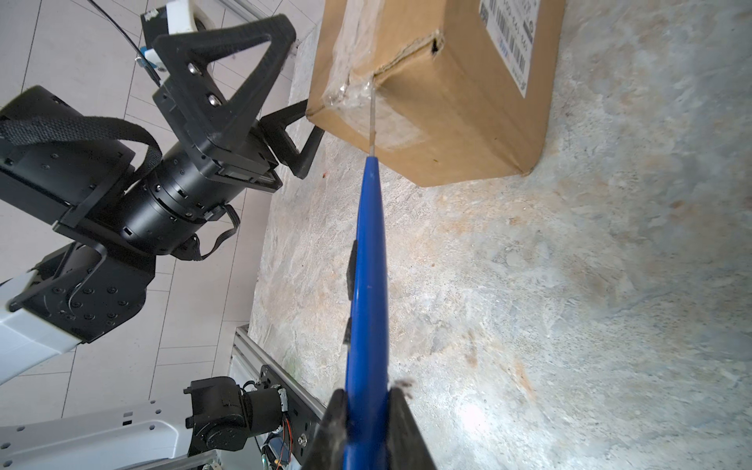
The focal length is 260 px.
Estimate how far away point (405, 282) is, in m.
0.31
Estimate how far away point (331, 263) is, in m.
0.43
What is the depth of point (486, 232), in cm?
25.1
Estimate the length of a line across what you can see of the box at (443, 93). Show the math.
Physical size ≈ 19.8 cm
Edges: (310, 93), (551, 93)
Size in the image = 551 − 310 = 241 px
